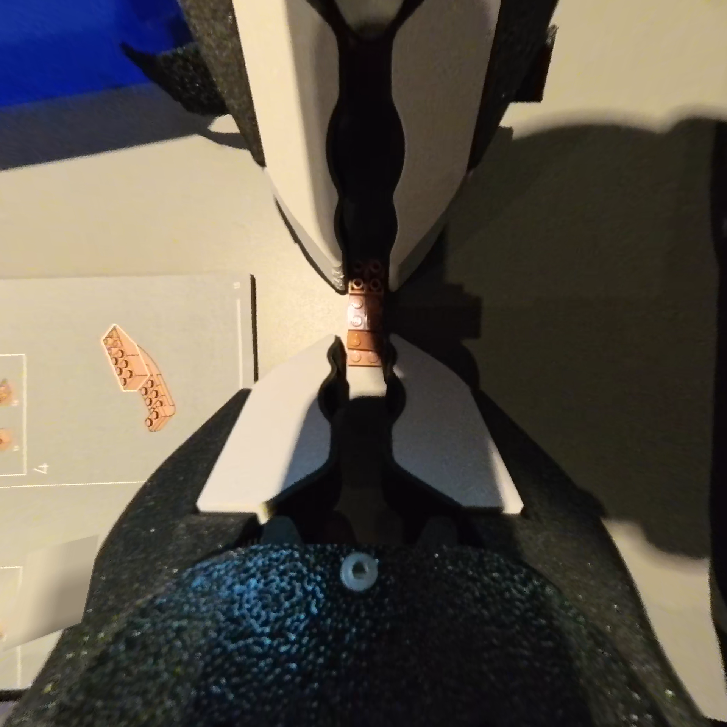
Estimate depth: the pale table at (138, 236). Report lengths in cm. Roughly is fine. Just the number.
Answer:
15
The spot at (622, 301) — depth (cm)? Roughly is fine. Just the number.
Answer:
15
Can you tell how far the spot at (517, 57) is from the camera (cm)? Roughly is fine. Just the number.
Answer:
8
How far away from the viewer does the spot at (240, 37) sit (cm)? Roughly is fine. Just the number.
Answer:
8
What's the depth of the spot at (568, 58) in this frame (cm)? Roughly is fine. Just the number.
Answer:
15
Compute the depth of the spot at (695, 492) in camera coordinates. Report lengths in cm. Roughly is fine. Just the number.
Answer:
15
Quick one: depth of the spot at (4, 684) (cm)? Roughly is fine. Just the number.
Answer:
14
